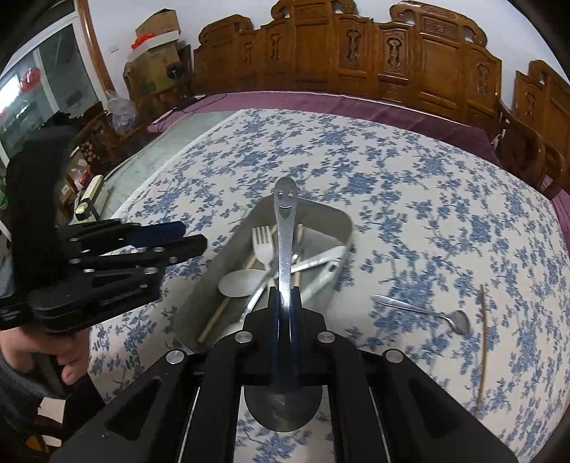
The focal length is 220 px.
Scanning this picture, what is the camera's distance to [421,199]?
1.013 feet

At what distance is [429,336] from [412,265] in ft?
0.313

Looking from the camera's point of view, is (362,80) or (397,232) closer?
(397,232)

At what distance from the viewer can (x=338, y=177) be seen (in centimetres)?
36.5

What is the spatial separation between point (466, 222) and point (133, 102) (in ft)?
6.863

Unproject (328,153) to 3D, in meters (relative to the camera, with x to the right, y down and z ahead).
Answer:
(0.090, -0.177, 0.415)

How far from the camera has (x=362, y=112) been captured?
2.603 ft

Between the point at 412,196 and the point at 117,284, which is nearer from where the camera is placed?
the point at 117,284

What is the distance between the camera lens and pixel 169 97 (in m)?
1.278

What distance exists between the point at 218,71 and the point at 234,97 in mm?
386

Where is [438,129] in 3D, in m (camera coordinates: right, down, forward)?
(0.651, -0.467, 0.665)

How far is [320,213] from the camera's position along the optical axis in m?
0.265

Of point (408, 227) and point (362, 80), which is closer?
point (408, 227)

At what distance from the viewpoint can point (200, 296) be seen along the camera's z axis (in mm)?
221

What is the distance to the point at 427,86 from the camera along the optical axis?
2.319 ft

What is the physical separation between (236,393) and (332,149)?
454mm

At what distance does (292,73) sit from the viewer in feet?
3.413

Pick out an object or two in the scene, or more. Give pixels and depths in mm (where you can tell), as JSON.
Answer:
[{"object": "small metal spoon", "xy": [423, 311], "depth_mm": 208}, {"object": "white plastic fork", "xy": [261, 245], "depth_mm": 283}, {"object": "single wooden chopstick", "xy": [484, 341]}, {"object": "metal tray", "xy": [330, 213], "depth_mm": 257}, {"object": "smiley-face metal spoon", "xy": [285, 228], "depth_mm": 148}]
